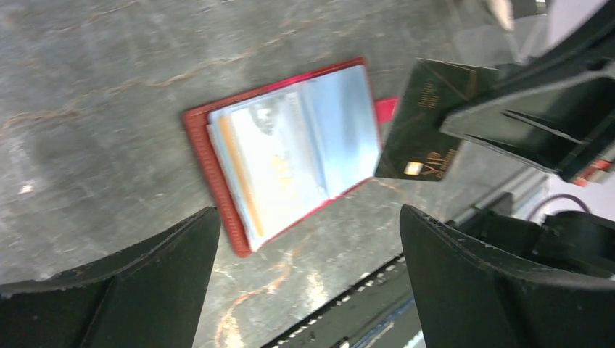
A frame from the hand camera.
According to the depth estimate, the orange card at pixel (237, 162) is twenty centimetres from the camera.
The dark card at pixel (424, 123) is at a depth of twenty centimetres.
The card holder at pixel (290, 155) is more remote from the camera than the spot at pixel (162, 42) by five centimetres.
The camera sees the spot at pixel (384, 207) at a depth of thirty-one centimetres.
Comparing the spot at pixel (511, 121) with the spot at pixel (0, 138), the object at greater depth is the spot at pixel (511, 121).
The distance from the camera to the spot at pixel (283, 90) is twenty-one centimetres.
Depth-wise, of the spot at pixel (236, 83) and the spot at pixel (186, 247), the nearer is the spot at pixel (186, 247).
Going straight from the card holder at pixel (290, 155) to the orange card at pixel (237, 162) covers four centimetres.
